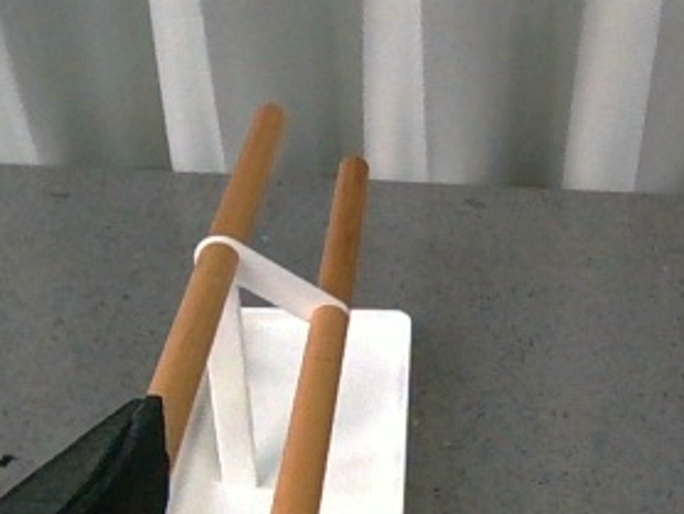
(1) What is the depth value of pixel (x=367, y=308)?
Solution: 58.1cm
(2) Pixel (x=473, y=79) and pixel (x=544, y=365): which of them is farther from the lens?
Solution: Pixel (x=473, y=79)
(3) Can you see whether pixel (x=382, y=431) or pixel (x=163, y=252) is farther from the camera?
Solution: Pixel (x=163, y=252)
